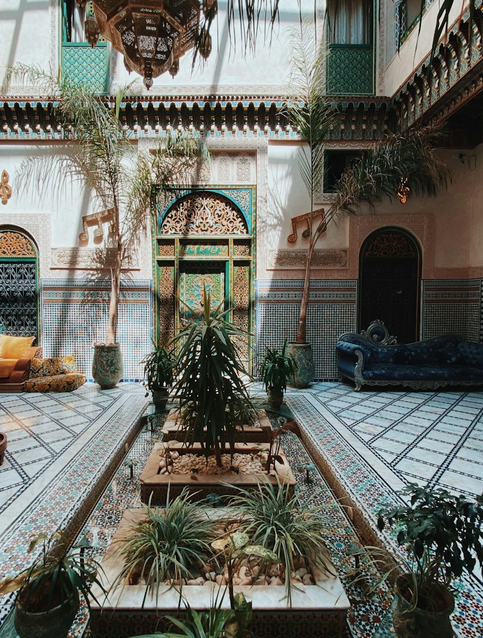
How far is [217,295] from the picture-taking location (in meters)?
6.23

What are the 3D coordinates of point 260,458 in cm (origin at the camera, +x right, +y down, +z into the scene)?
(13, 98, 288)

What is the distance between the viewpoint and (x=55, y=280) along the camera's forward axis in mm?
5946

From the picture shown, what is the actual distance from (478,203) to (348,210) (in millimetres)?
1794

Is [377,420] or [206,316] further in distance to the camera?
[377,420]

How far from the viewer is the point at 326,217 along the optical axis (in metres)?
6.06

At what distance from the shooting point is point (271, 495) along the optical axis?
199cm

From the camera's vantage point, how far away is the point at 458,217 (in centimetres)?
623

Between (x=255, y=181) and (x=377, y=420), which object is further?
(x=255, y=181)

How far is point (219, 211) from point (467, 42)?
339cm

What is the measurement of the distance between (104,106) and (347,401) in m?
4.96

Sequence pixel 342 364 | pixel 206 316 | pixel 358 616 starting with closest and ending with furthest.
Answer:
1. pixel 358 616
2. pixel 206 316
3. pixel 342 364

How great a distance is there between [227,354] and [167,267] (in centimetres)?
388

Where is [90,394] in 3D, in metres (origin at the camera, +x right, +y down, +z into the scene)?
(-1.95, 0.97, 5.16)

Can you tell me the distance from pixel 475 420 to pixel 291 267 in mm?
3074

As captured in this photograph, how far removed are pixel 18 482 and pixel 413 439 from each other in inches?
119

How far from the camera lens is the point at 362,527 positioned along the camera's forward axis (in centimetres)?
228

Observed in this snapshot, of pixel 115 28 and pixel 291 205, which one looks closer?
pixel 115 28

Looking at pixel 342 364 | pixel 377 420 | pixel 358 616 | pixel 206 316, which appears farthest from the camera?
pixel 342 364

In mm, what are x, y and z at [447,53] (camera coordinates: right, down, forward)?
(2195, -2841, 4576)

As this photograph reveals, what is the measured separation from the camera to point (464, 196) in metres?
6.21

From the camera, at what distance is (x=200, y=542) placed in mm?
1774

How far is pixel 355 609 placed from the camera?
5.58 ft
